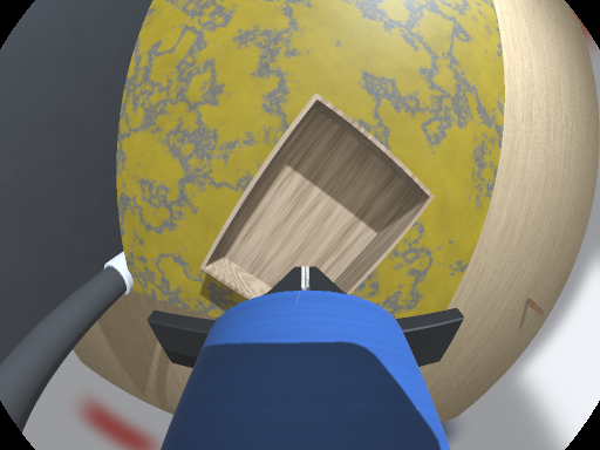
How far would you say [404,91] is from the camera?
0.841ft

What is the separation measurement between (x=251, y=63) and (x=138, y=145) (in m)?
0.234

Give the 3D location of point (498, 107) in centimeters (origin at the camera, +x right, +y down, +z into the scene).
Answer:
(38.0, -22.5, 24.3)

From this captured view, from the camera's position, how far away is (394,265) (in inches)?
13.68

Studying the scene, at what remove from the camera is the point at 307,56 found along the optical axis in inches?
9.66

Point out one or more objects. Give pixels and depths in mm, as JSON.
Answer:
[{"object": "bin", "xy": [318, 206], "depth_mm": 314}]

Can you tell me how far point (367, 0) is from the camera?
0.202 meters

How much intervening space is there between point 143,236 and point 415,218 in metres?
0.463

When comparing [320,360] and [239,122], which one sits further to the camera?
[239,122]

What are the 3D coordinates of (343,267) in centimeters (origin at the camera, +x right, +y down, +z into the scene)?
(7.2, 7.0, 34.6)

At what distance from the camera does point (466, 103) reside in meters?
0.251

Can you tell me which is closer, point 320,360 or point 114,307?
point 320,360

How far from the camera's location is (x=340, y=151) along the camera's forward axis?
28.8 centimetres

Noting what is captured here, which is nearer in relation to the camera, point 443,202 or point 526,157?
point 443,202

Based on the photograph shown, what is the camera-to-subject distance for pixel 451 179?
296 mm

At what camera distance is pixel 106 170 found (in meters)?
0.371

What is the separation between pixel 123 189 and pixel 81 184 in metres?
0.152

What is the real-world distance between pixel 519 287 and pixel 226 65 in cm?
288.0
